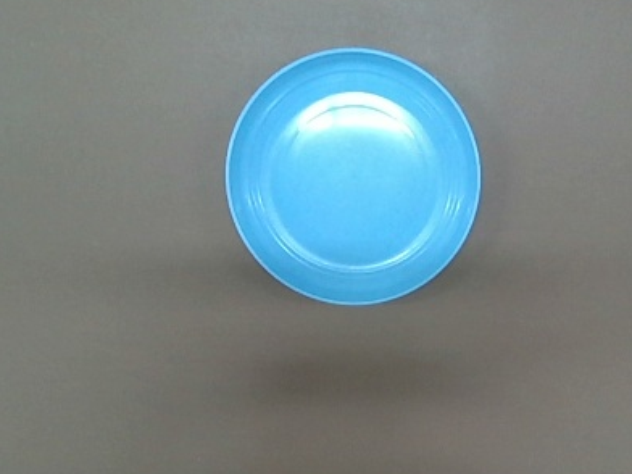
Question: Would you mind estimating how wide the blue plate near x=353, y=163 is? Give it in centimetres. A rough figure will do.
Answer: about 20 cm

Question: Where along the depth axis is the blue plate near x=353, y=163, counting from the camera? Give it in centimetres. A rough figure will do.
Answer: about 50 cm

